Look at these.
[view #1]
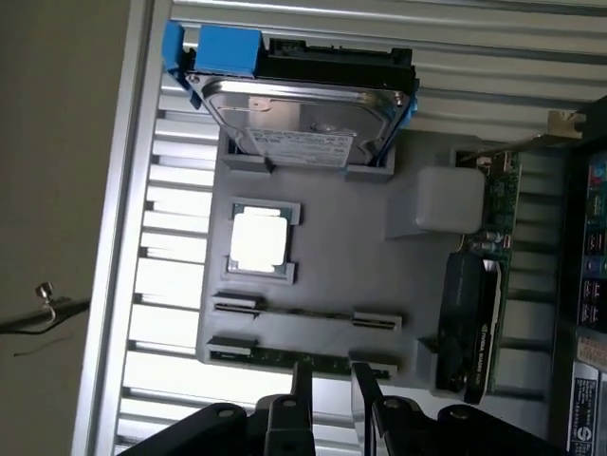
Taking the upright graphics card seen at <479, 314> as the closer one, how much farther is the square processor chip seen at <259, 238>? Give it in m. 0.067
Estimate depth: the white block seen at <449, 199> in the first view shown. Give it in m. 0.165
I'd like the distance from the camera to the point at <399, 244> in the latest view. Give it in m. 0.301
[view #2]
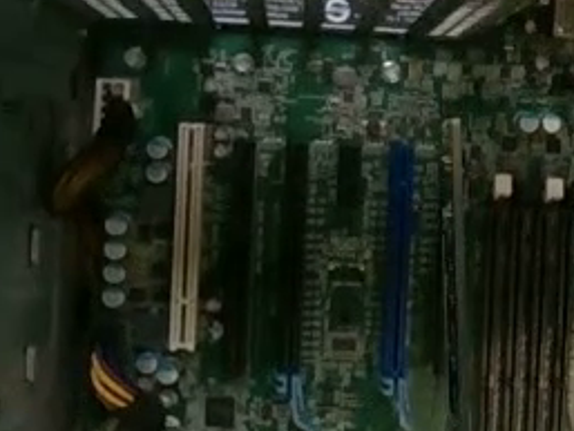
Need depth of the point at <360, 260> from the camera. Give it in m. 0.353
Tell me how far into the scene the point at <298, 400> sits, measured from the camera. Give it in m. 0.349
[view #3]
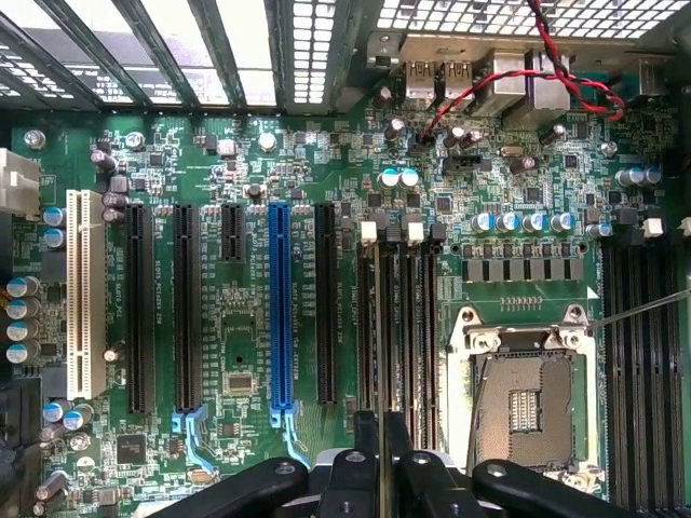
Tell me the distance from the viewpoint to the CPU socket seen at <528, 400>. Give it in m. 0.205
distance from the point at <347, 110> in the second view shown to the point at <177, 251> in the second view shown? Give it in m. 0.085
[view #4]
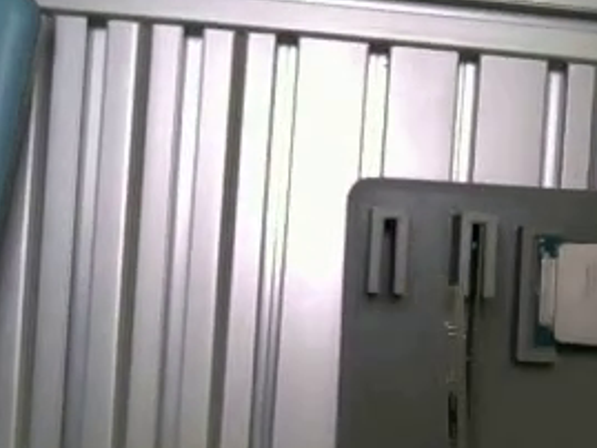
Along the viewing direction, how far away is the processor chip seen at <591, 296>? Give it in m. 0.356
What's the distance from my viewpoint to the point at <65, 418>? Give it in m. 0.375
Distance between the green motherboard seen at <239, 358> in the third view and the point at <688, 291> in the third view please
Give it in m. 0.184
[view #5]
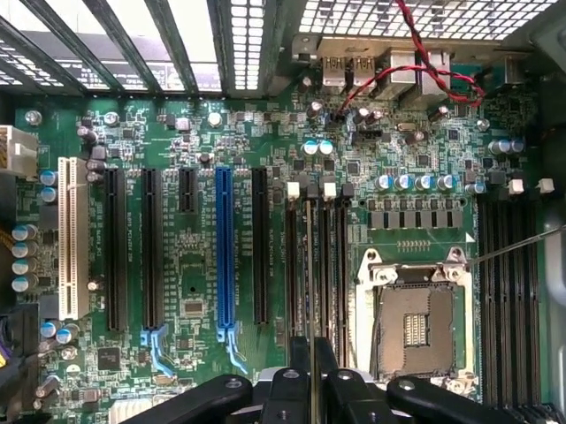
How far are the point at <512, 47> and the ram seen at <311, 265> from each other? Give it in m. 0.165
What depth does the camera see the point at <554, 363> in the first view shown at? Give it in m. 0.284
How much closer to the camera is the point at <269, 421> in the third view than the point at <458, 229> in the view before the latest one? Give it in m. 0.168
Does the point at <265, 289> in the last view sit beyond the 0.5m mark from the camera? no
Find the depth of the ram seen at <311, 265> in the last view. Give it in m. 0.205
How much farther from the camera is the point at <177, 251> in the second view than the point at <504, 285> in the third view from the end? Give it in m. 0.132
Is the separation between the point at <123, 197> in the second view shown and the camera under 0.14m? no
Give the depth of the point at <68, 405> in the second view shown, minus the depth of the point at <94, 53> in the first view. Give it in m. -0.916
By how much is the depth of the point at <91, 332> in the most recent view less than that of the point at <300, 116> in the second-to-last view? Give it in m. 0.189
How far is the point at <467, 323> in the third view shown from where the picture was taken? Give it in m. 0.203
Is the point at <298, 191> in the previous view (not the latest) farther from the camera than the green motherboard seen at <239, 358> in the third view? yes
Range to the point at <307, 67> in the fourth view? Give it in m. 0.386
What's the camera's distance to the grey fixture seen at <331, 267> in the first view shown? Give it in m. 0.302
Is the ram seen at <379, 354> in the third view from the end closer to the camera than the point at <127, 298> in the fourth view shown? yes
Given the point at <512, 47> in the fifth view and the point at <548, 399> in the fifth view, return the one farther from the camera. point at <548, 399> in the fifth view
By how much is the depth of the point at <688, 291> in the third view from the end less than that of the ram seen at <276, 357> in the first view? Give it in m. 0.130
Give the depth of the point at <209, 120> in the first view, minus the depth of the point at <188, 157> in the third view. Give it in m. 0.127
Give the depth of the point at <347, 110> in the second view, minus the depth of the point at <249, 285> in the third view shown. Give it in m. 0.156
